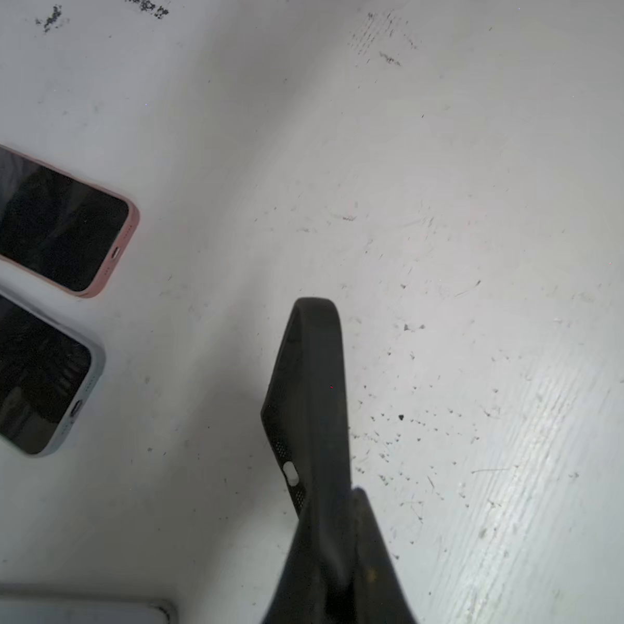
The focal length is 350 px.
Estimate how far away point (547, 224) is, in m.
0.226
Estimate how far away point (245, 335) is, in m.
0.231
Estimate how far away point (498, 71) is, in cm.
25.6
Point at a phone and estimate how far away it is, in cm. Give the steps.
Location: (47, 222)
Opposite edges: (16, 264), (62, 173)
Size in pixels = sqrt((62 - 16)**2 + (264 - 173)**2) = 102 px
Real size ~ 7.1 cm
Depth = focal length * real size / size in pixels = 350 * 7.1 / 102 = 24.4 cm
